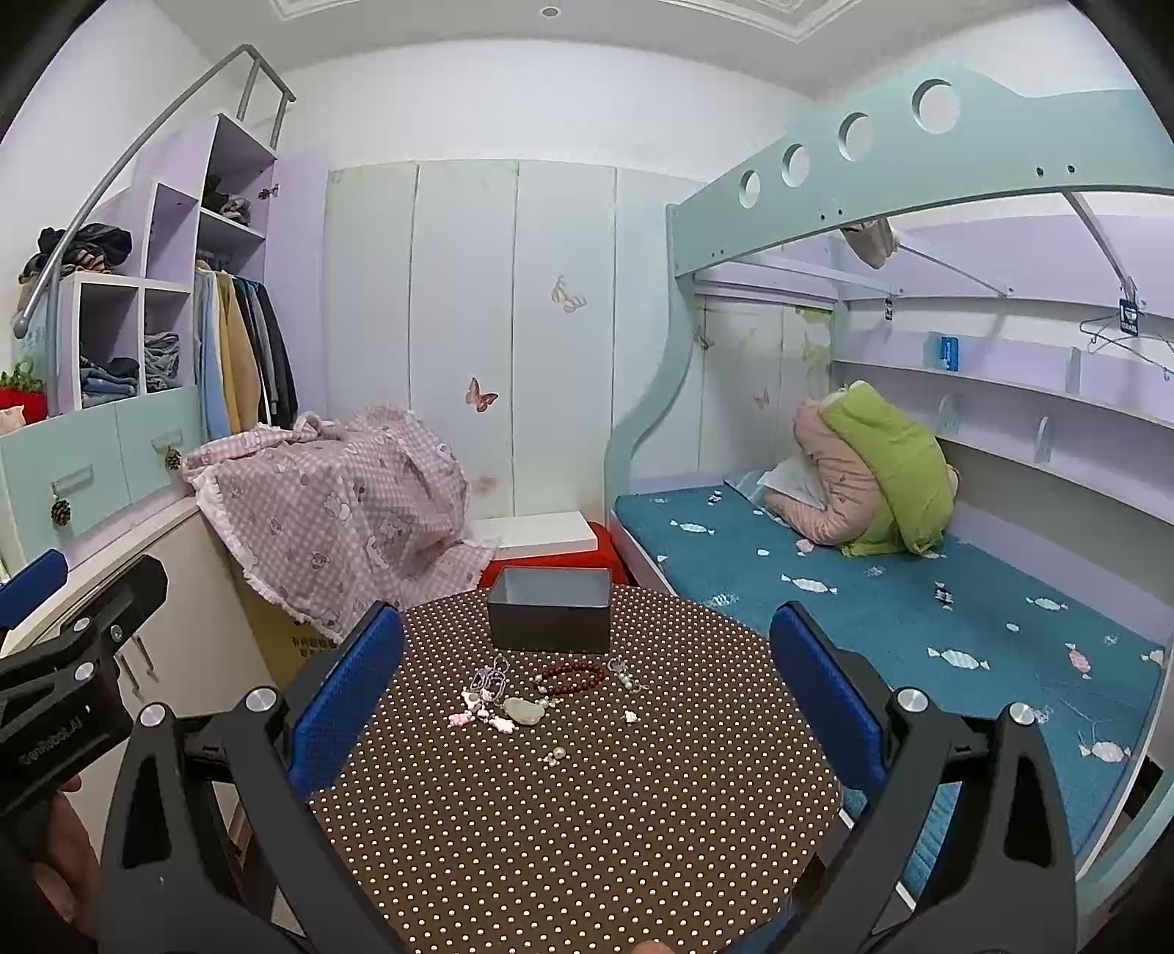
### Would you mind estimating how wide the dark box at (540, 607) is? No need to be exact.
Approx. 0.14 metres

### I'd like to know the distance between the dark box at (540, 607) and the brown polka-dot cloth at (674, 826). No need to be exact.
Approx. 0.28 metres

